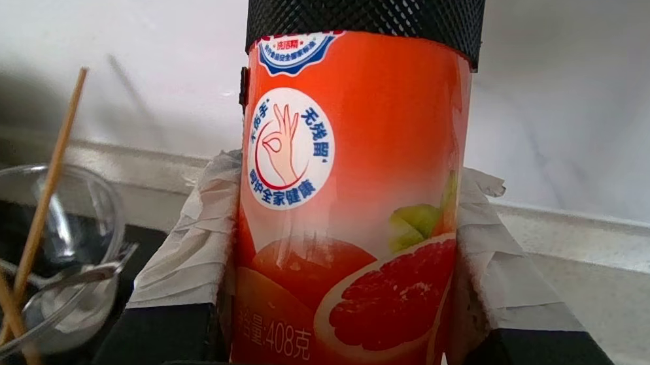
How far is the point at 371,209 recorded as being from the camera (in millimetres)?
90

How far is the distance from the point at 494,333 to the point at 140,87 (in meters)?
0.384

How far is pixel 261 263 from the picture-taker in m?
0.097

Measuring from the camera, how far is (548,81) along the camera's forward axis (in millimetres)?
326

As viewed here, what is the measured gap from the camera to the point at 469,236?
0.108 m

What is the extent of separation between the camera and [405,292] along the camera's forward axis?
0.093m

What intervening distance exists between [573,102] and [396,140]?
303 millimetres

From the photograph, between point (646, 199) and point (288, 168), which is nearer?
point (288, 168)

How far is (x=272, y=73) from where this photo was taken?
9.4cm

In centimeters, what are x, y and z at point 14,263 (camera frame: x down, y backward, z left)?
(6.6, -32.5, 25.2)

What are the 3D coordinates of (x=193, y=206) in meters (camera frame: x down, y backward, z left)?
(0.006, -0.113, 0.036)

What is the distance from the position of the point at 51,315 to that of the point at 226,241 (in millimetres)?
268

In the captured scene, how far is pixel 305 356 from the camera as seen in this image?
93 millimetres

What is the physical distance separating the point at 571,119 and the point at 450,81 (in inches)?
11.75

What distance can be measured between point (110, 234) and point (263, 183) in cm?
28.8

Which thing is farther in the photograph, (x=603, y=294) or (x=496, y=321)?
(x=603, y=294)

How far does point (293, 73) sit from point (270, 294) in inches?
1.94

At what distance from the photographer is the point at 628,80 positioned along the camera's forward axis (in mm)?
313

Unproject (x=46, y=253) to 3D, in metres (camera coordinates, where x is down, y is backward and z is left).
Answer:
(0.060, -0.342, 0.237)

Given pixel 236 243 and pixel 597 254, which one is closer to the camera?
pixel 236 243

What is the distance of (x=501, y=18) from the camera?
30.2 centimetres
